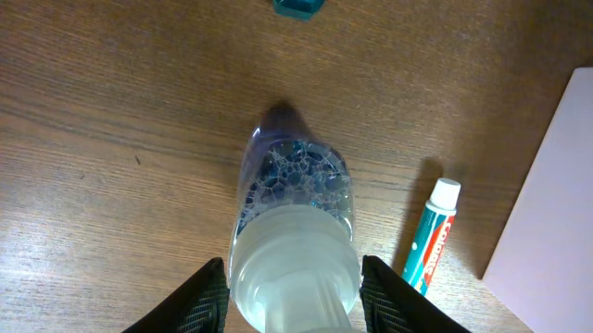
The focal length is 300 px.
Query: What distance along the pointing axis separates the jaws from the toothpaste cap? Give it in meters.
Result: Around 0.117 m
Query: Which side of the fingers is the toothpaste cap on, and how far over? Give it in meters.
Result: Right by 0.109 m
